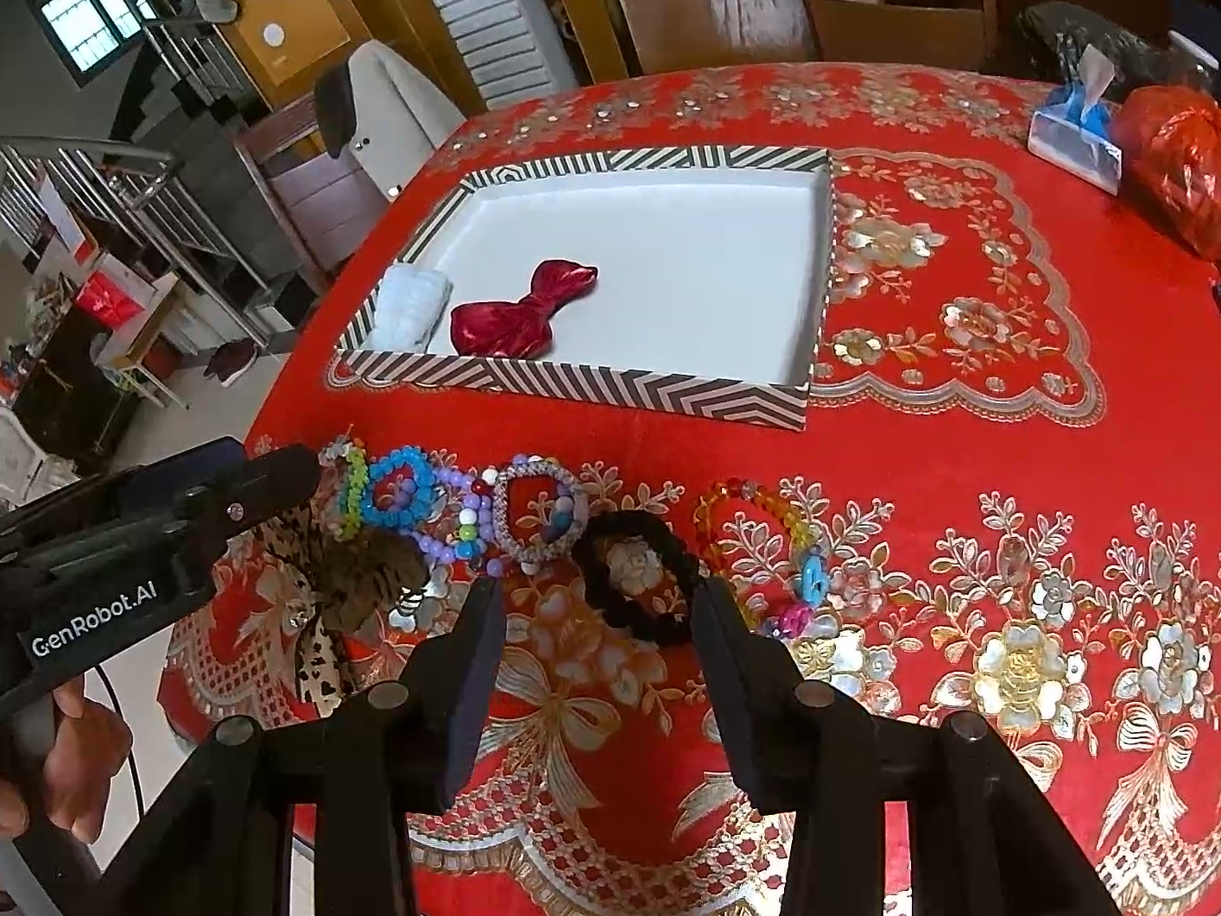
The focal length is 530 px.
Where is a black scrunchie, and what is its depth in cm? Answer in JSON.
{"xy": [621, 610], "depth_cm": 22.9}
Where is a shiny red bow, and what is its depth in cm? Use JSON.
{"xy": [515, 330], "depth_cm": 32.4}
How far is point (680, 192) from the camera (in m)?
0.380
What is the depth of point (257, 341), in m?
2.011
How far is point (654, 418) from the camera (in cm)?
28.5
